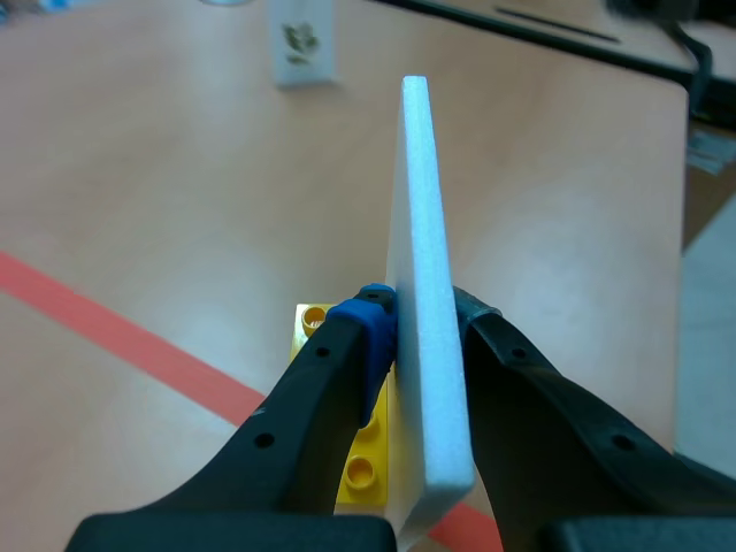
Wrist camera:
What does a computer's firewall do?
Filters network traffic to block unwanted connections
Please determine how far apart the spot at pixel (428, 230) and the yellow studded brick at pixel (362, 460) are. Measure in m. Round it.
Looks like 0.11m.
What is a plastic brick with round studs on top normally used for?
It is normally used for building toy models by clicking it together with other bricks.
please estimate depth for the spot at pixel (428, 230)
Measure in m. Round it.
Estimated at 0.09m.
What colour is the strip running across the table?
Red
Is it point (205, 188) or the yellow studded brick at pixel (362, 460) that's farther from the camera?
Point (205, 188), it's more distant.
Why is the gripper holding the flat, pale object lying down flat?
It isn't lying flat; the pale object is held upright on its edge between the fingers.
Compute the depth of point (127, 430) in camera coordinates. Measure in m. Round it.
Depth: 0.22m.
